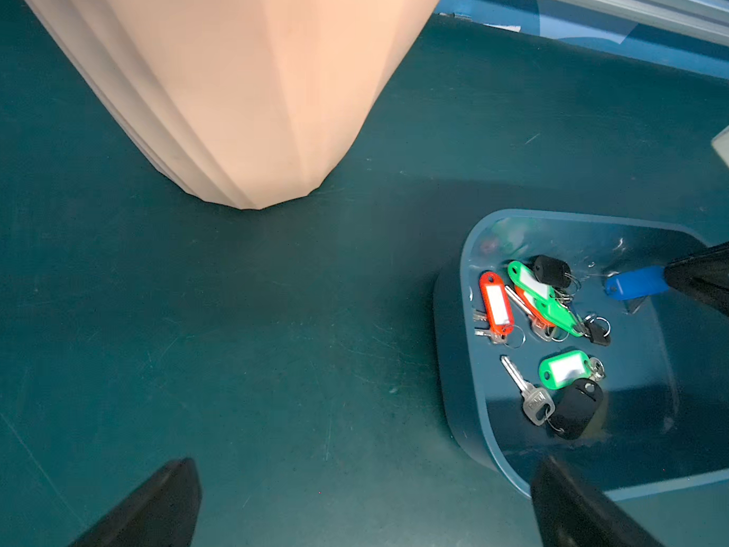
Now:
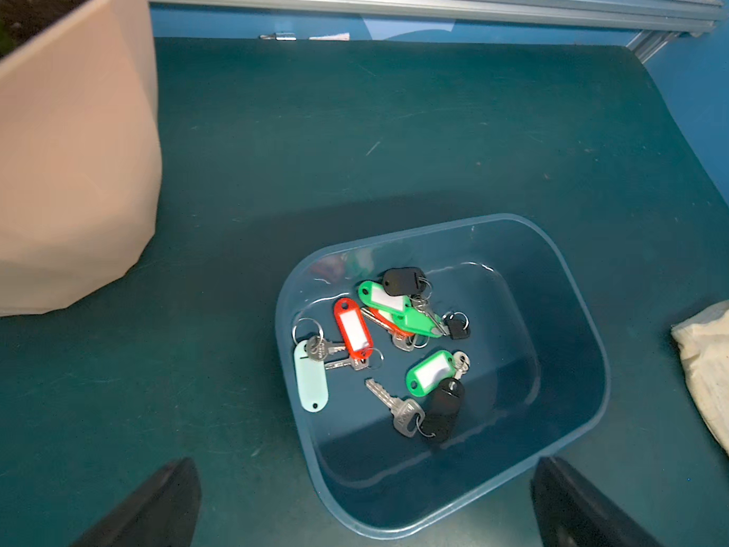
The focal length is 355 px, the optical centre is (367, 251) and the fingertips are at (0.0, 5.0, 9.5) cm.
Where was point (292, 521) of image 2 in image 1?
[418, 465]
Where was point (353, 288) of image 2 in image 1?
[502, 265]
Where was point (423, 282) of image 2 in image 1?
[569, 278]
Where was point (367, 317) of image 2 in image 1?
[510, 296]
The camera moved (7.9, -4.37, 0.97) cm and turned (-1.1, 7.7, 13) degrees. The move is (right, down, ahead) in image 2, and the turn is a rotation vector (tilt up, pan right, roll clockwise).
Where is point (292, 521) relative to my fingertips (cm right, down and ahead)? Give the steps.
Same point in image 1: (418, 465)
Lens distortion: small
Corrected for the turn = (418, 465) rotated by (1.1, -7.7, -13) degrees = (415, 441)
Shift in x = 415 - 292 = 123 px
Pixels from centre = 415 - 367 = 48 px
Depth = (focal length * move right - pixels from centre * move ahead) / shift = (355 * 7.9 - 48 * 0.97) / 123 = (2804.5 - 46.56) / 123 = 2757.94 / 123 = 22.4 cm
Right of the camera: about -4.7 cm
Down from the camera: about 15.9 cm
Offset = (right, down, depth) - fingertips = (-4.7, 15.9, 22.4) - (0.0, 5.0, 9.5) = (-4.7, 10.9, 12.9) cm
Between the fingers? no
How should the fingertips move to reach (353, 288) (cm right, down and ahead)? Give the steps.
Same point in image 1: (502, 265)
Lens distortion: small
Corrected for the turn = (502, 265) rotated by (1.1, -7.7, -13) degrees = (449, 234)
Shift in x = 449 - 353 = 96 px
Pixels from centre = 449 - 367 = 82 px
Depth = (focal length * move right - pixels from centre * move ahead) / shift = (355 * 7.9 - 82 * 0.97) / 96 = (2804.5 - 79.54) / 96 = 2724.96 / 96 = 28.4 cm
Right of the camera: about -1.1 cm
Down from the camera: about 2.8 cm
Offset = (right, down, depth) - fingertips = (-1.1, 2.8, 28.4) - (0.0, 5.0, 9.5) = (-1.1, -2.2, 18.9) cm
Between the fingers? no
